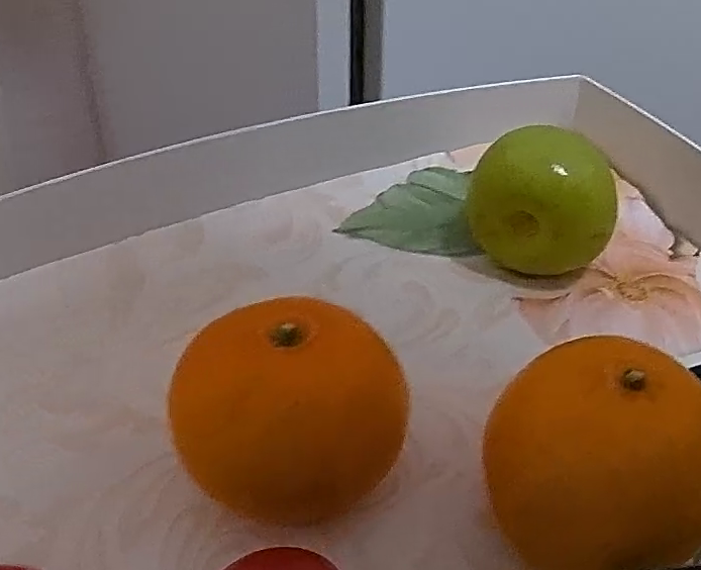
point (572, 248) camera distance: 249 millimeters
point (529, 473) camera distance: 155 millimeters
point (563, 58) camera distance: 423 millimeters
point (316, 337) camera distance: 173 millimeters
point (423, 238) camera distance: 284 millimeters
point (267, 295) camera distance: 255 millimeters
